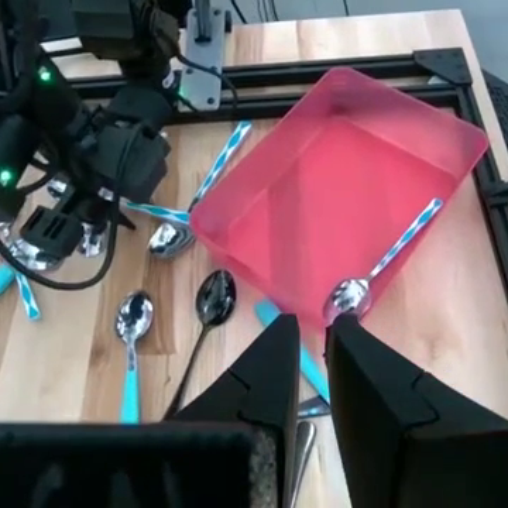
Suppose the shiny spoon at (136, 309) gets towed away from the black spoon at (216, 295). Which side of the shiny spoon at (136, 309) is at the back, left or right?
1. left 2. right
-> 2
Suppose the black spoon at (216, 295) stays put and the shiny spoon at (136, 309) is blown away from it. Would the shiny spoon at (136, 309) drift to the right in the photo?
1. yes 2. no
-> 2
